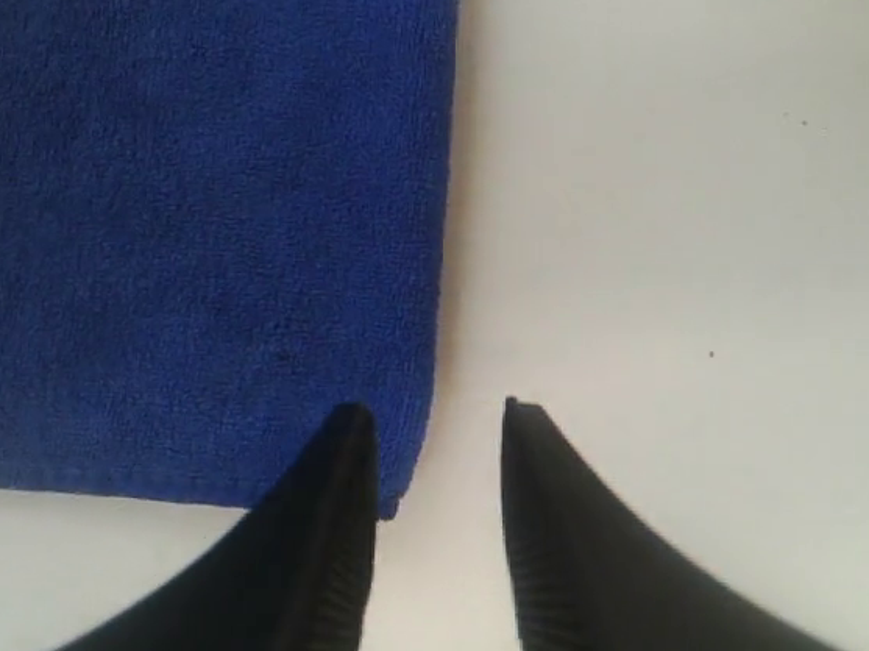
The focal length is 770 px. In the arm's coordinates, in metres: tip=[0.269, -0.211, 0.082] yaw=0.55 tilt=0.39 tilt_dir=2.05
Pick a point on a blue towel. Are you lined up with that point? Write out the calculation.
Blue towel: at (192, 108)
Spot straight below the gripper: (427, 400)
Gap right in the picture ~ -0.054 m
Gap up in the picture ~ 0.066 m
Picture right, in the arm's axes = (cos(yaw), sin(yaw)) = (cos(0.55), sin(0.55)) = (0.853, 0.523)
Picture up, in the arm's axes = (-sin(yaw), cos(yaw)) = (-0.523, 0.853)
Move = gap right * picture right + gap up * picture up = -0.054 * (0.853, 0.523) + 0.066 * (-0.523, 0.853) = (-0.081, 0.028) m
Target = tip + move = (0.269, -0.211) + (-0.081, 0.028) = (0.188, -0.183) m
Length of the move = sqrt((-0.081)**2 + 0.028**2) = 0.086 m
Lined up (within 0.02 m)? 0.086 >= 0.02, so no
